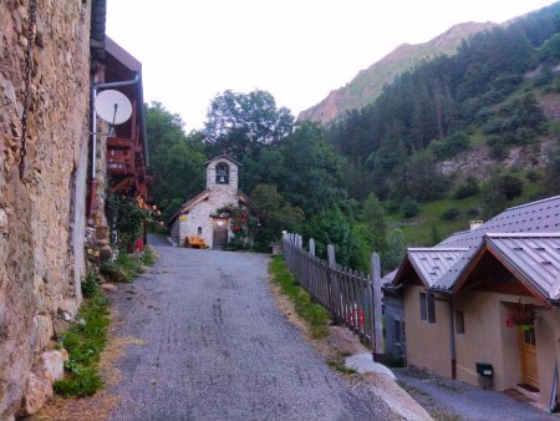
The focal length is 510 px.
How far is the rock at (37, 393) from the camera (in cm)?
446.9
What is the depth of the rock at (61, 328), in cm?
628.5
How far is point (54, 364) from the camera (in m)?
5.098
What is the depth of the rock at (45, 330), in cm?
524.0
